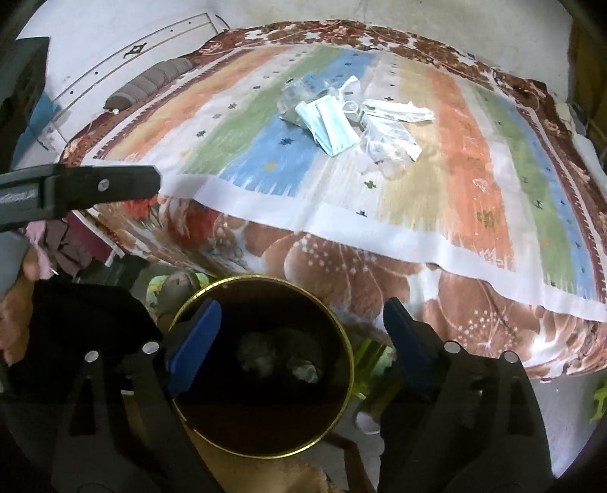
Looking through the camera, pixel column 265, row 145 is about 355 mm away.
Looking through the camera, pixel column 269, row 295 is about 316 mm away.
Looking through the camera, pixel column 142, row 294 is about 821 mm away.
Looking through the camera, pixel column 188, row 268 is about 574 mm away.
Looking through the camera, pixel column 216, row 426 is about 219 mm away.
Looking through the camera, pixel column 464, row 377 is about 53 mm away.
